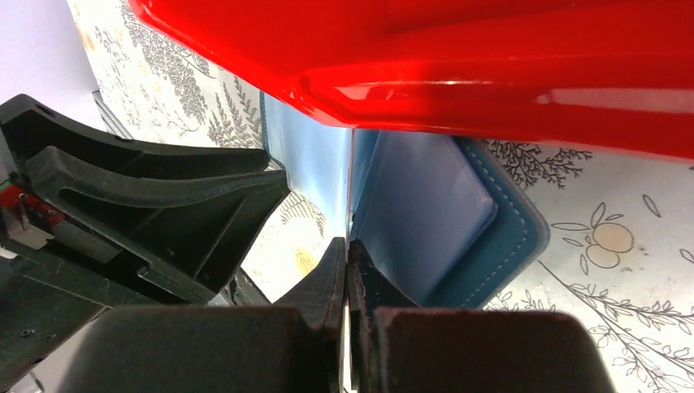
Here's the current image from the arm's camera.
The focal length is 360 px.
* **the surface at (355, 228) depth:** 6.3 in
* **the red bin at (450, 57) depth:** 3.0 in
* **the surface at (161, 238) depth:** 6.4 in
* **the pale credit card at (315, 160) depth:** 6.7 in
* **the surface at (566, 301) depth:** 4.8 in
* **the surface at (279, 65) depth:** 3.5 in
